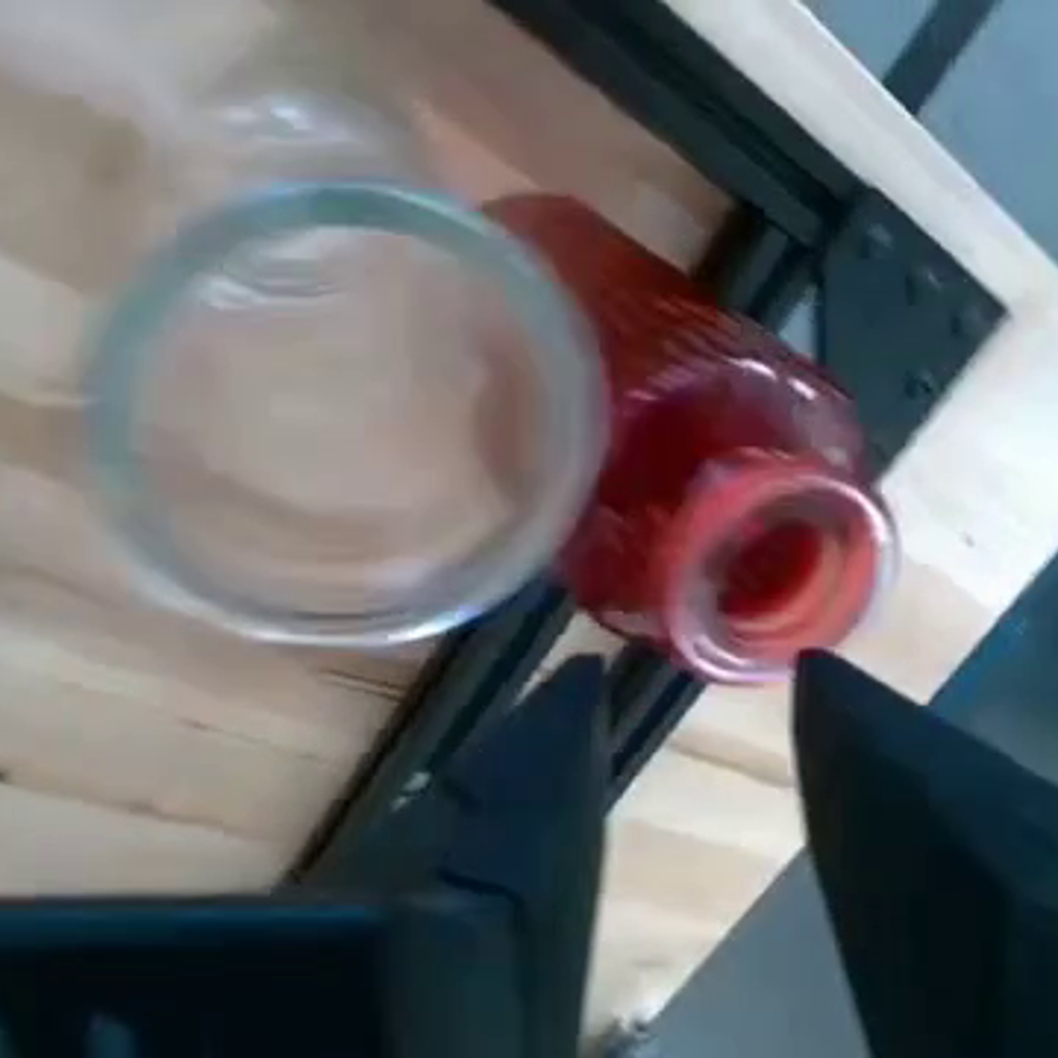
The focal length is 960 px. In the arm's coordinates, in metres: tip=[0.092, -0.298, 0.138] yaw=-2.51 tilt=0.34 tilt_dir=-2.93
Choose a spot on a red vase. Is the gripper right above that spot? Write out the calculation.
Red vase: pixel (753, 559)
Spot straight below the gripper: (642, 589)
Error right in the picture: about 0.018 m
Error up in the picture: about -0.001 m
Picture right, in the arm's axes = (cos(yaw), sin(yaw)) = (cos(-2.51), sin(-2.51)) = (-0.807, -0.590)
Picture up, in the arm's axes = (-sin(yaw), cos(yaw)) = (0.590, -0.807)
Move = error right * picture right + error up * picture up = 0.018 * (-0.807, -0.590) + (-0.001) * (0.590, -0.807) = (-0.015, -0.010) m
Target = tip + move = (0.092, -0.298) + (-0.015, -0.010) = (0.077, -0.308) m
Length of the move = sqrt((-0.015)^2 + (-0.010)^2) = 0.018 m
Lined up (within 0.02 m)? 0.018 < 0.02, so yes
